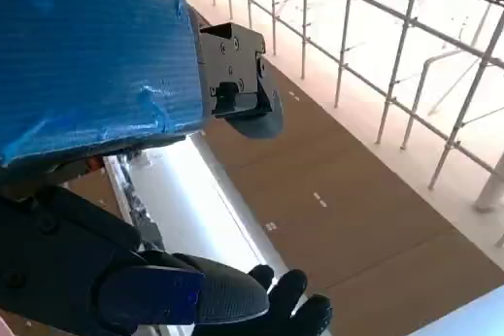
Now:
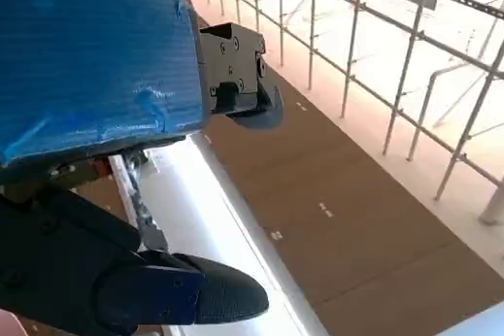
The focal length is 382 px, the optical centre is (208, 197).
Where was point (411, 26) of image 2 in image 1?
[404, 13]
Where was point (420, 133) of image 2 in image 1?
[414, 121]
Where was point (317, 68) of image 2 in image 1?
[309, 57]
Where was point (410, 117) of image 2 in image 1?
[404, 105]
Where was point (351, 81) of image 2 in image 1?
[344, 69]
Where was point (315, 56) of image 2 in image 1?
[307, 45]
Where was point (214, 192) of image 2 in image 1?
[208, 184]
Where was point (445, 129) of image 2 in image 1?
[439, 117]
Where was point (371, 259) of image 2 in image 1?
[366, 248]
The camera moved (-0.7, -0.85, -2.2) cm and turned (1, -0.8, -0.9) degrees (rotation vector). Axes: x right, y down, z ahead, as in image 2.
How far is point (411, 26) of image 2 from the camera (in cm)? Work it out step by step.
Same point in image 1: (404, 13)
Lens distortion: small
With the camera's turn undone = (404, 13) rotated by (-1, 0.8, 0.9) degrees = (412, 23)
Disparity in y = 23 - 26 = -3 px, too small to triangulate
Depth ≈ 269.4 cm
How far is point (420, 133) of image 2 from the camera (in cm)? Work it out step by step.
Same point in image 1: (414, 121)
Lens distortion: small
With the camera's turn undone = (414, 121) rotated by (-1, 0.8, 0.9) degrees = (421, 131)
Disparity in y = 131 - 133 = -2 px, too small to triangulate
Depth ≈ 284.4 cm
